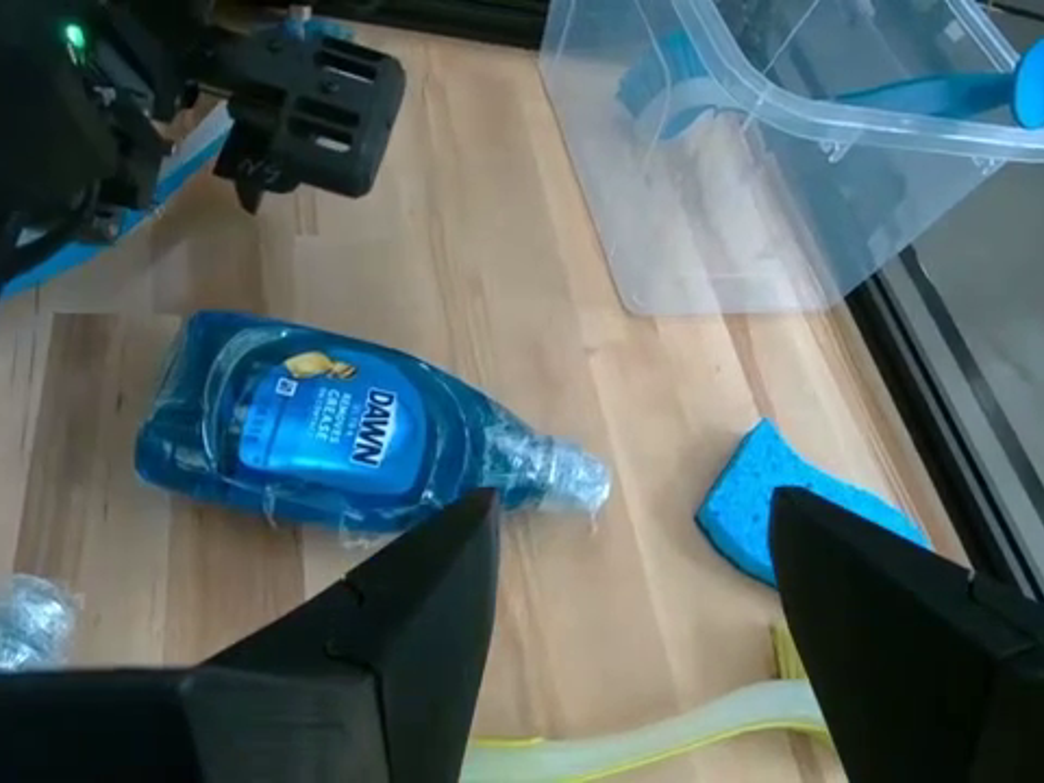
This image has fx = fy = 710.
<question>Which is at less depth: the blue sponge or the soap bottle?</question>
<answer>soap bottle</answer>
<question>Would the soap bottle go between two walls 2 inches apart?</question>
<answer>no</answer>
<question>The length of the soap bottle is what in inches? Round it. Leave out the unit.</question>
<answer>6</answer>
